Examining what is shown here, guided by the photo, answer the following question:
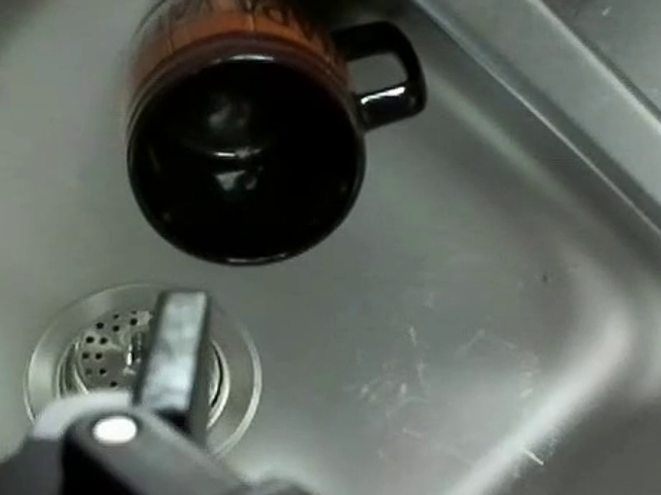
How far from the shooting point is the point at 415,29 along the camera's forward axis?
0.49m

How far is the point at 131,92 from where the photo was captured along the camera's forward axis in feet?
1.33

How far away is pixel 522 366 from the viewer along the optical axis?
0.59m

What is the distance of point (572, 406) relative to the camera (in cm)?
60.6

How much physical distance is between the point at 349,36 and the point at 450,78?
0.06 m

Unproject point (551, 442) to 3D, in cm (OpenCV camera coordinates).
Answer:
(12.6, 11.2, 61.3)

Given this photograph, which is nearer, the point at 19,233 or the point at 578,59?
the point at 578,59

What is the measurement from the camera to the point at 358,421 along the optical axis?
0.59 m

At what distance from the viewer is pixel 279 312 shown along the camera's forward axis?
55.0 cm

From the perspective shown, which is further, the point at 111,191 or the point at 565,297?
the point at 565,297

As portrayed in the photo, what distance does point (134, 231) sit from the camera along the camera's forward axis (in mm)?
515

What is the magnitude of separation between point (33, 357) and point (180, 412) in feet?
1.41

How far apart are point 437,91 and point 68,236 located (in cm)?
19.3

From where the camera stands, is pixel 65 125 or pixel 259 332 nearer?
pixel 65 125

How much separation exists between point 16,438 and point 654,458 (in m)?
0.34

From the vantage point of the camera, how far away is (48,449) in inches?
4.63

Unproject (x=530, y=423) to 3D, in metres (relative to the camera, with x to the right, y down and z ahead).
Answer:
(0.113, 0.101, 0.609)
